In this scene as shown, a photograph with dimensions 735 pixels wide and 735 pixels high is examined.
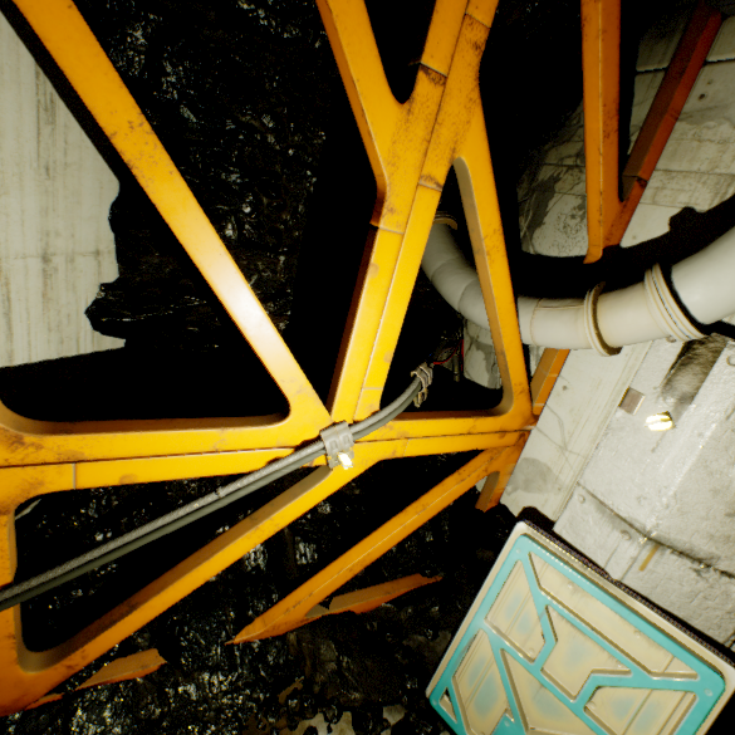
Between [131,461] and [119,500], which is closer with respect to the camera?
[131,461]

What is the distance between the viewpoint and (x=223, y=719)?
3499 millimetres

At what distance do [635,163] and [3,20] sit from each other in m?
4.65

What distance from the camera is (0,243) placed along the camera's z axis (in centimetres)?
274

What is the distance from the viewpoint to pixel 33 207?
2.84 metres

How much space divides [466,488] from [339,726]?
7.95ft

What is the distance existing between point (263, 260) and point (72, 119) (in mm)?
1739

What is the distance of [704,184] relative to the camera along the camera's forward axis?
10.4 feet

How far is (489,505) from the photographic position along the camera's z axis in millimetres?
4826

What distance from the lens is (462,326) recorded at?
5.54 meters

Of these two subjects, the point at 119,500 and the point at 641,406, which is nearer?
the point at 641,406

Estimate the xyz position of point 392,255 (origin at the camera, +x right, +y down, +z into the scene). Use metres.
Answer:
(0.17, -0.78, 2.74)

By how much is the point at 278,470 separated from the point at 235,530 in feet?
2.51

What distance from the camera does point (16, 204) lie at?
2741 mm

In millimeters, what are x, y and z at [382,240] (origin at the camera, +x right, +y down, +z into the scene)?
(103, -852, 2655)

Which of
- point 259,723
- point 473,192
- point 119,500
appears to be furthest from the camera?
point 119,500

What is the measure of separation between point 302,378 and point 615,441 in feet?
8.61

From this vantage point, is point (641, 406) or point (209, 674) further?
point (209, 674)

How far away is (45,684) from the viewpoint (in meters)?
3.08

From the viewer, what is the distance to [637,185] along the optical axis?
11.5ft

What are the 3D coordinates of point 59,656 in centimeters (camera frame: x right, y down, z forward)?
(-229, 215, 309)

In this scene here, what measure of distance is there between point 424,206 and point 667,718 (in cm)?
396

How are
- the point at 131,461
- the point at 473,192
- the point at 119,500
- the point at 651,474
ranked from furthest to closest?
the point at 119,500
the point at 651,474
the point at 473,192
the point at 131,461
